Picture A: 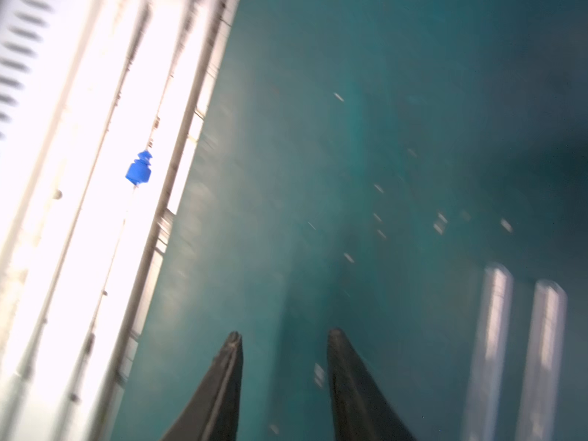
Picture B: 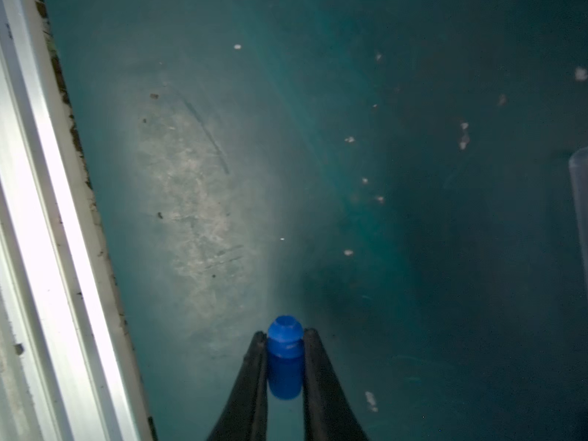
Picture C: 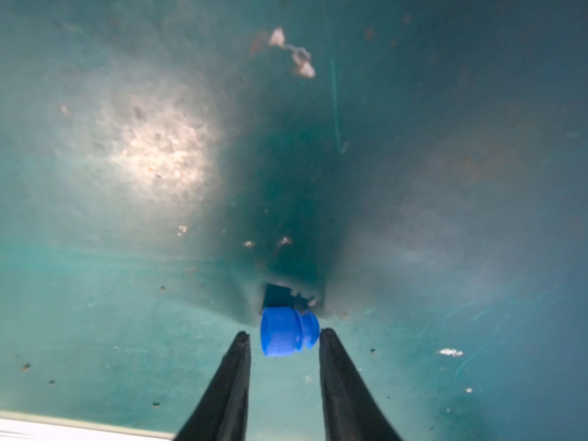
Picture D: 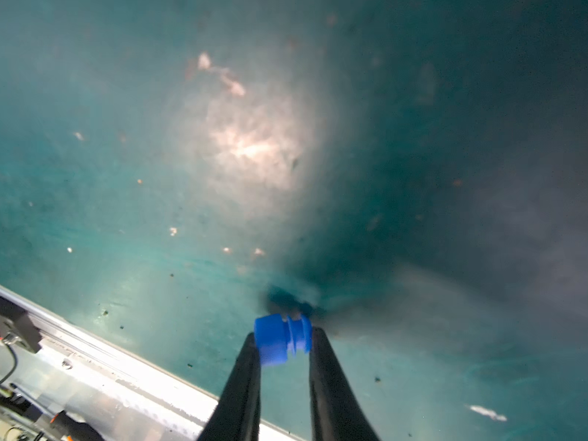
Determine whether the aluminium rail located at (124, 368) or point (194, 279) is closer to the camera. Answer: point (194, 279)
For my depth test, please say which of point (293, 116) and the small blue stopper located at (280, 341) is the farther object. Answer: the small blue stopper located at (280, 341)
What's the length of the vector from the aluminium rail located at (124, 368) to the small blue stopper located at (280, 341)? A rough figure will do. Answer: 7 inches
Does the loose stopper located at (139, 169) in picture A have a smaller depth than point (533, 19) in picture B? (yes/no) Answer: no
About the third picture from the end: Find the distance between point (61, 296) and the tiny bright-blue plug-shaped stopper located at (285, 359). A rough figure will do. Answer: 6 inches
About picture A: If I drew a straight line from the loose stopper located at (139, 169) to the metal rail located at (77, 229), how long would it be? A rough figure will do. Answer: 2 inches
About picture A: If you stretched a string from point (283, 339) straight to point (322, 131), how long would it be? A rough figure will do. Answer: 6 inches
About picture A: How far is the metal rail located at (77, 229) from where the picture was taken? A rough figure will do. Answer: 6 inches
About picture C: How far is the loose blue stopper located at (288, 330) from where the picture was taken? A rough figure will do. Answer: 4 inches
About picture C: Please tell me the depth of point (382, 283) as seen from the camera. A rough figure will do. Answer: 4 inches
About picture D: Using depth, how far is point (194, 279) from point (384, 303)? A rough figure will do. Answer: 3 inches
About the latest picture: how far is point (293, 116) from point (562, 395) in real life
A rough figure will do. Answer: 4 inches
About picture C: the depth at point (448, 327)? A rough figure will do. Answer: 5 inches
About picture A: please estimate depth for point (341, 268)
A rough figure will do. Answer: 7 inches
